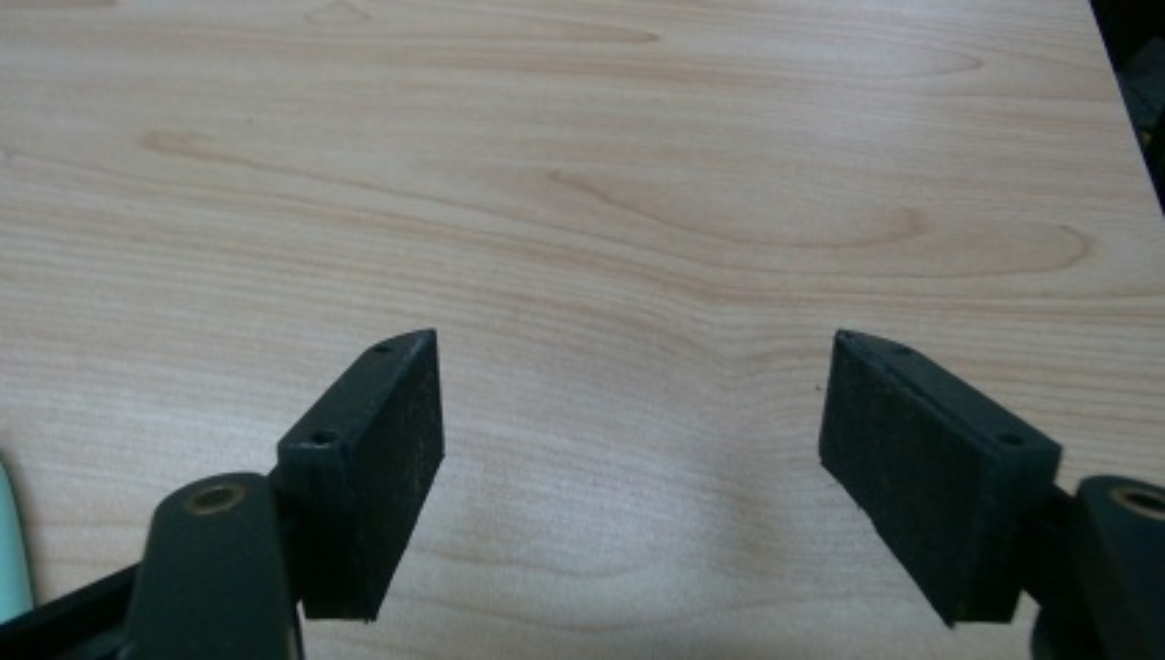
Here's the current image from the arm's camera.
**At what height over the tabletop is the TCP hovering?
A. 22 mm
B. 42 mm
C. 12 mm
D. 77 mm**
A

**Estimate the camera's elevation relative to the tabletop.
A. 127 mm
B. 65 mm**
A

